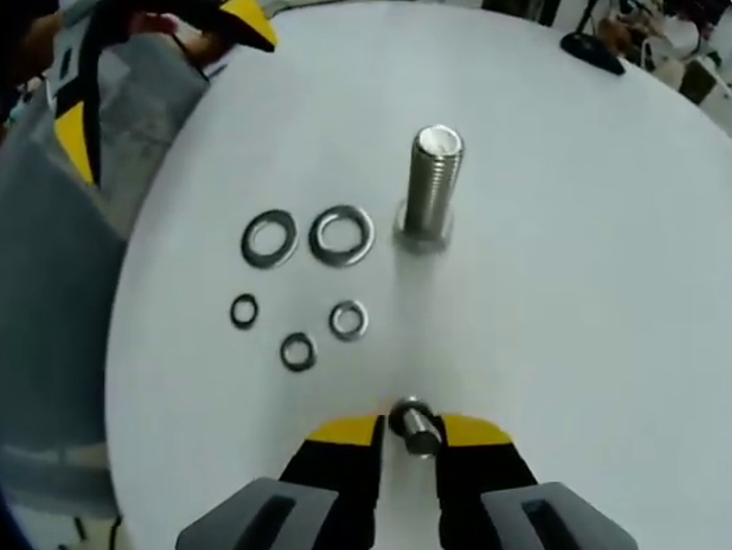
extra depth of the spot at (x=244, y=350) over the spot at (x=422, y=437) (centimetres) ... 4.9
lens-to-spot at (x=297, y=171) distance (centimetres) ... 17.7
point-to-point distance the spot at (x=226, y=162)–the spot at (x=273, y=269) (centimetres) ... 10.1
